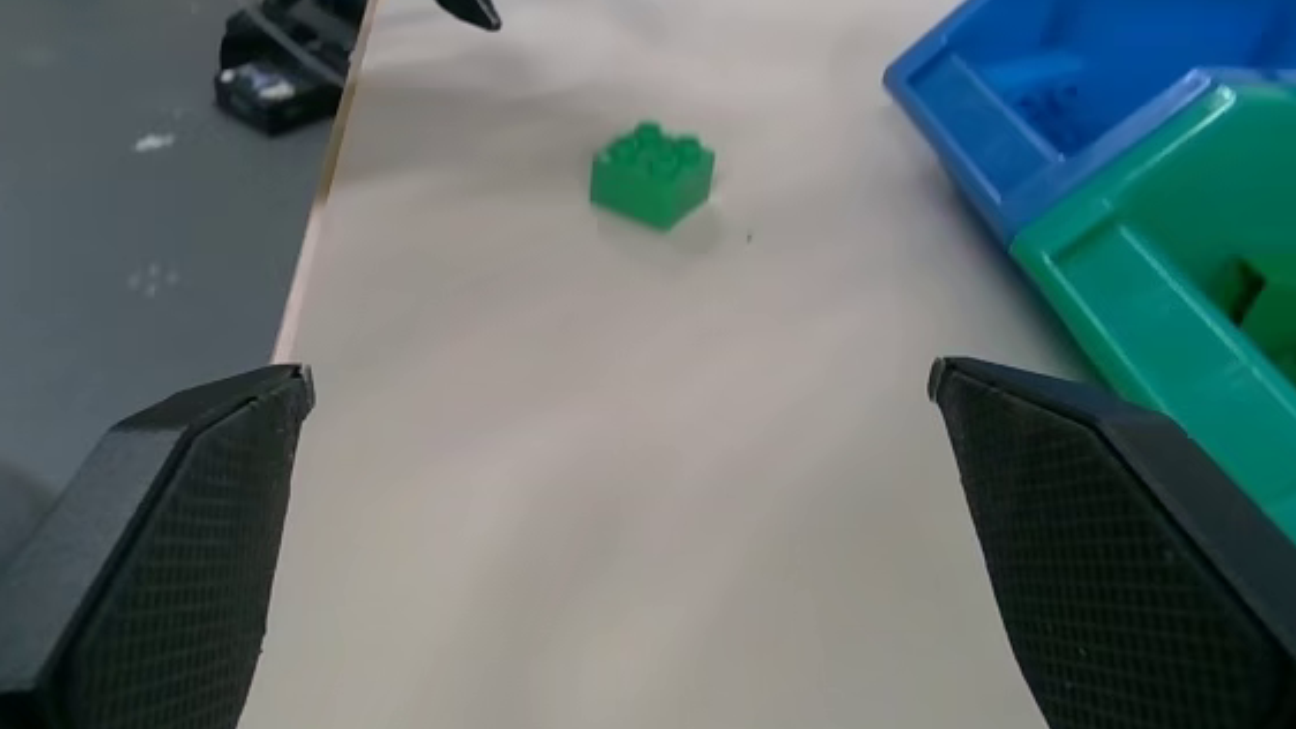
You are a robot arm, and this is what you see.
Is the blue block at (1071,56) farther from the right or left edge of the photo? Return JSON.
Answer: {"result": "left"}
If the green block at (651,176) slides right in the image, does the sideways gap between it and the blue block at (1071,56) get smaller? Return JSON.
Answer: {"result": "yes"}
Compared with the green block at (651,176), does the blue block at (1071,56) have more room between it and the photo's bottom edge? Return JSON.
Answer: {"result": "yes"}
